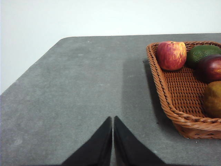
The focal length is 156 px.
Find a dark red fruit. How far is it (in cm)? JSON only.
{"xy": [211, 67], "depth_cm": 31.6}
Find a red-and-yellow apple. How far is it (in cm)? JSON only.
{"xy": [171, 55], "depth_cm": 35.8}
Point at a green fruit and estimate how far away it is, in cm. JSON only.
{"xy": [202, 52], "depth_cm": 36.7}
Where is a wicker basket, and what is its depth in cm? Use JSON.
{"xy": [159, 86], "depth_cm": 26.1}
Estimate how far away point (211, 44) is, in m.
0.401
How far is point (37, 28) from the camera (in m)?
0.704
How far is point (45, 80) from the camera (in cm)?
40.1
